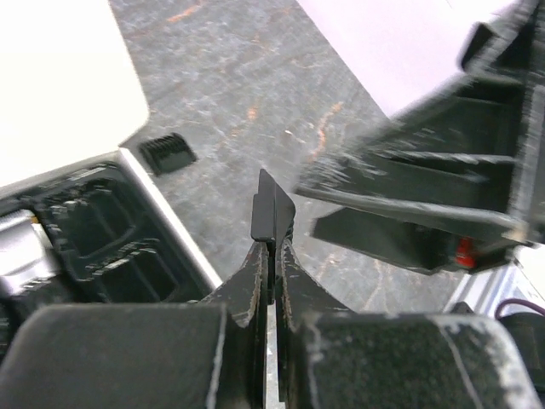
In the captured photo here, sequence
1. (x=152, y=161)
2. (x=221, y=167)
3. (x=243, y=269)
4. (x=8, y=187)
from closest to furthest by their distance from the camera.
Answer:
(x=243, y=269) < (x=8, y=187) < (x=152, y=161) < (x=221, y=167)

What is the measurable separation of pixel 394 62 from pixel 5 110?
1.843 ft

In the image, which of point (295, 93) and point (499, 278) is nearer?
point (295, 93)

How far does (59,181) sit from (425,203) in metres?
0.251

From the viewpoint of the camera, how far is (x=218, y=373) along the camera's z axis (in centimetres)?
3.5

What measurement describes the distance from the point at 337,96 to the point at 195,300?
1.393 feet

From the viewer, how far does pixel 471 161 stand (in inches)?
4.74

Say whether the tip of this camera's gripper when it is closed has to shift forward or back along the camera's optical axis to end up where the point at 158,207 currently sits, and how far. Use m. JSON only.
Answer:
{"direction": "forward", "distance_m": 0.118}

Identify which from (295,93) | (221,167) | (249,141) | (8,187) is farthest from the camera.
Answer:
(295,93)

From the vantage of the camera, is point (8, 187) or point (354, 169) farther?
point (8, 187)

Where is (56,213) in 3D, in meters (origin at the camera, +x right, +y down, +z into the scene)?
(-0.165, 0.006, 0.246)

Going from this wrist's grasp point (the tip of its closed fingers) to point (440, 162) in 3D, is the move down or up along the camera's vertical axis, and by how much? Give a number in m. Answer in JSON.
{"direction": "up", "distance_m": 0.035}

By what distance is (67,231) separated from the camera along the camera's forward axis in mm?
249

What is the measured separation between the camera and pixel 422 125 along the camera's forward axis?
136mm

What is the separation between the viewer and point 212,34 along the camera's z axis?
47.3 cm

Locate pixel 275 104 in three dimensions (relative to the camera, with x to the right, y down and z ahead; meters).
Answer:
(-0.003, -0.144, 0.474)

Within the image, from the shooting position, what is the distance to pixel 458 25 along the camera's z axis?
500mm

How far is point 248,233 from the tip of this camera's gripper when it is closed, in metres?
0.218

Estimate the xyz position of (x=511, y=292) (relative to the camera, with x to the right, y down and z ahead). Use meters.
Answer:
(0.385, 0.143, 0.543)

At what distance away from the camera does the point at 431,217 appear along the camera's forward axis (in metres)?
0.121

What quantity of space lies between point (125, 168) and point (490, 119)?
0.825 feet

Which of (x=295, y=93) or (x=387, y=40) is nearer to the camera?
(x=295, y=93)

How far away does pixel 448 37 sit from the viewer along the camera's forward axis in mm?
515

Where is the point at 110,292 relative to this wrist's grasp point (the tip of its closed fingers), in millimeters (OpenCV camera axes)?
(-118, 43, 88)

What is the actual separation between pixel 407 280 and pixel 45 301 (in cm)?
40.3

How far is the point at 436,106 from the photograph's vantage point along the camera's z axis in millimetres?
134
